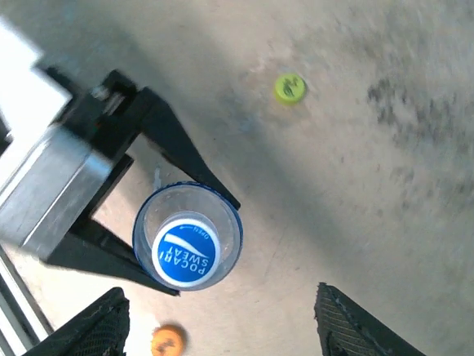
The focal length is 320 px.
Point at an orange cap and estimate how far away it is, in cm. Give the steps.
Pixel: (166, 344)
Opposite edges: (151, 343), (185, 343)
Size in pixels = 185 - 151 = 34 px
Physical size ≈ 2.9 cm
Depth = focal length * physical size / size in pixels = 320 * 2.9 / 34 = 27.3 cm
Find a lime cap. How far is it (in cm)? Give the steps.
Pixel: (290, 86)
Opposite edges: (274, 89), (306, 89)
Size in pixels = 306 - 274 = 32 px
Physical size ≈ 3.1 cm
Depth = focal length * physical size / size in pixels = 320 * 3.1 / 32 = 31.0 cm
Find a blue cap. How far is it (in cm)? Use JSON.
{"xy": [185, 252], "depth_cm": 13.5}
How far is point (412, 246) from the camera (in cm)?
30.1
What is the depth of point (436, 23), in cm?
34.1
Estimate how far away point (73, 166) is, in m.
0.103
